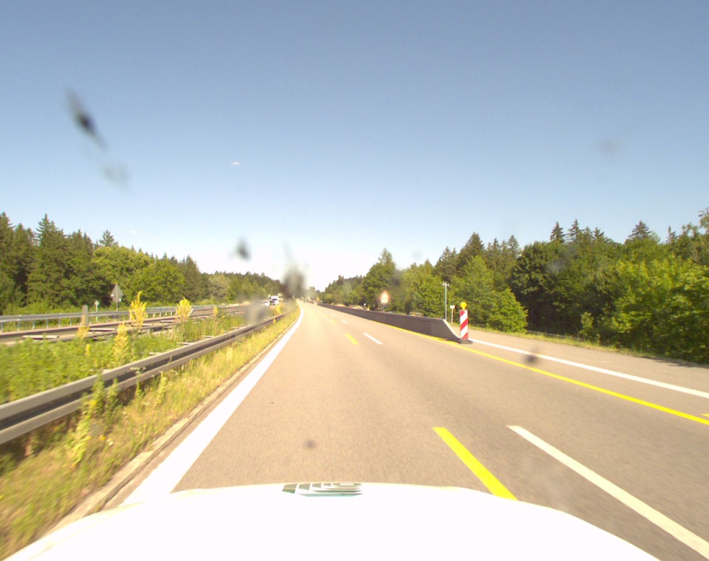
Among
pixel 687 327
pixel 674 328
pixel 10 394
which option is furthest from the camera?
pixel 674 328

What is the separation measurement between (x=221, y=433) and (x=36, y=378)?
210cm

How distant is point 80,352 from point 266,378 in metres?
4.22

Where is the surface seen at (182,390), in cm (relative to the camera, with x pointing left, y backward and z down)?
(246, -657, 154)

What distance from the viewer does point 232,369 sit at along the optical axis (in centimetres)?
968

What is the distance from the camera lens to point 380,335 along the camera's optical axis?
21.8 meters

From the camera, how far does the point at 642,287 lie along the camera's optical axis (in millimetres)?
19322

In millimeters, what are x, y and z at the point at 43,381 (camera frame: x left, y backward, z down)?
(3012, -4378, 956)

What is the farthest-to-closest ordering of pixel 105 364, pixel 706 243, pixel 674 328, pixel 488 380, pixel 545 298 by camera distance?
pixel 545 298
pixel 706 243
pixel 674 328
pixel 488 380
pixel 105 364

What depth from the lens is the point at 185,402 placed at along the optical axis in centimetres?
634

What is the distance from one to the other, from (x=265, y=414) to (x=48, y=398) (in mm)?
3044

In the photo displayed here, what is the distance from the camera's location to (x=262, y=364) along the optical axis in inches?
470

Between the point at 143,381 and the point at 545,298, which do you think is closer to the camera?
the point at 143,381

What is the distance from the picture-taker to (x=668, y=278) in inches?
712

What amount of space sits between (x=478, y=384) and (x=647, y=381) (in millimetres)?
3093

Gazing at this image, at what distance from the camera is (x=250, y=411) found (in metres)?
6.69

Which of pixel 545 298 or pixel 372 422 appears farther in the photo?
pixel 545 298

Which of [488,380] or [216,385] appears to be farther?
[488,380]

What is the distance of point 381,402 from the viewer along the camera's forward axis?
24.1 ft

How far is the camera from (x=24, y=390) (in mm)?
3951

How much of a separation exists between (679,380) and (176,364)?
8.99m

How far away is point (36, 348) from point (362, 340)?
14.7 m

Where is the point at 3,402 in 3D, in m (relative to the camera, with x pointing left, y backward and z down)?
(2.58, -3.30, 0.88)
